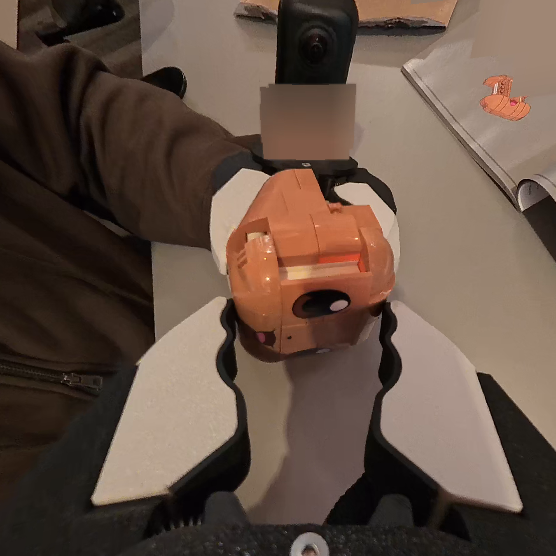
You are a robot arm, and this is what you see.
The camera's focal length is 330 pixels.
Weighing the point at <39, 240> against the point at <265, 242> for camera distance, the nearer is the point at <265, 242>.
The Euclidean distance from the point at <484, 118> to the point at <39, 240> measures 0.410 meters.
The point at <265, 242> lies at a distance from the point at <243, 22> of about 0.455 meters.
